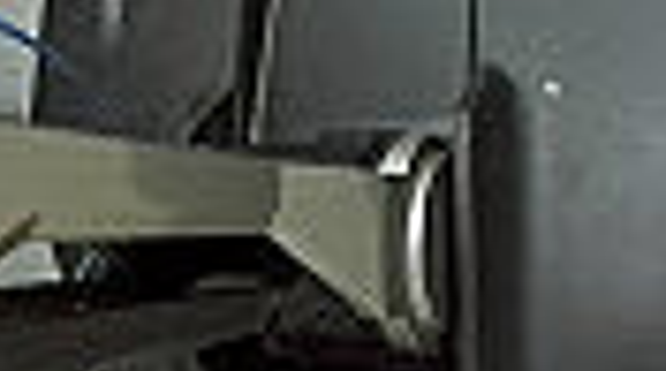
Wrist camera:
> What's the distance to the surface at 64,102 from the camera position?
~61.6 cm
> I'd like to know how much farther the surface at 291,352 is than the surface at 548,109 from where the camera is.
~8.7 cm
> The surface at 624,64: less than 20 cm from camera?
No
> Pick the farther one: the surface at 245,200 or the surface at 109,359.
The surface at 245,200
